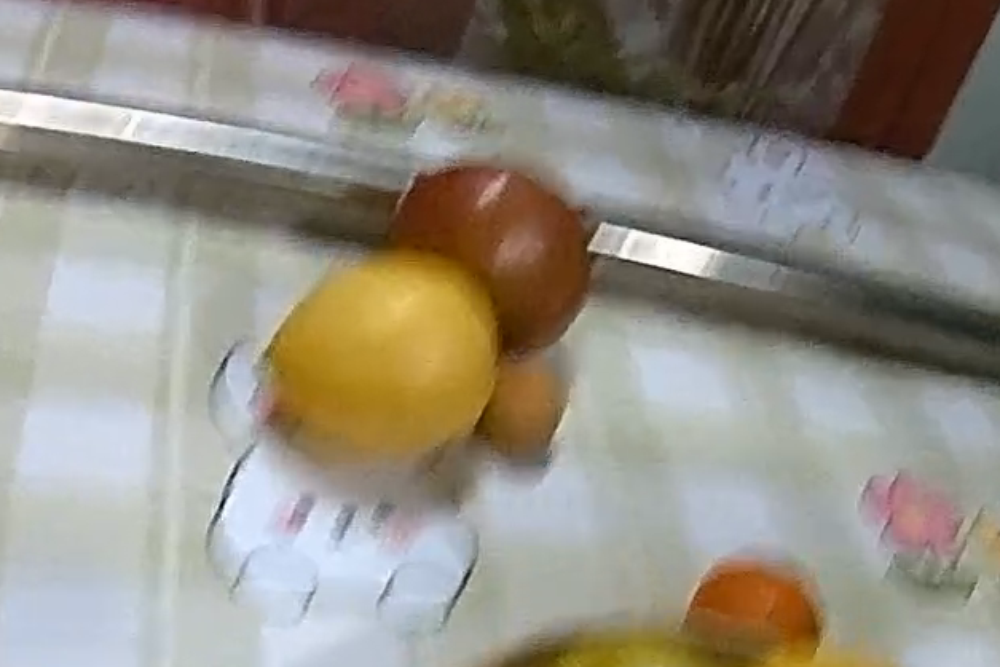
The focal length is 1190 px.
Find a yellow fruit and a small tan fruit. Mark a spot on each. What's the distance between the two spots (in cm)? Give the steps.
Yellow fruit: at (391, 356), depth ≈ 29.8 cm
Small tan fruit: at (527, 404), depth ≈ 33.2 cm
Gap across the image ≈ 3.9 cm
Depth gap = 33.2 − 29.8 = 3.4 cm
Straight-line distance = √(gap across the image² + depth gap²) = √(3.9² + 3.4²) = 5.2 cm
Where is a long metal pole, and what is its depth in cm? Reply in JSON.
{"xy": [850, 289], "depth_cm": 42.7}
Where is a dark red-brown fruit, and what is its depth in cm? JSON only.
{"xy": [500, 249], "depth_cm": 33.4}
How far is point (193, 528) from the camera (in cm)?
28.8
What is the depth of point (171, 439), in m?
0.31
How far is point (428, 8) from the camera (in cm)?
68.7
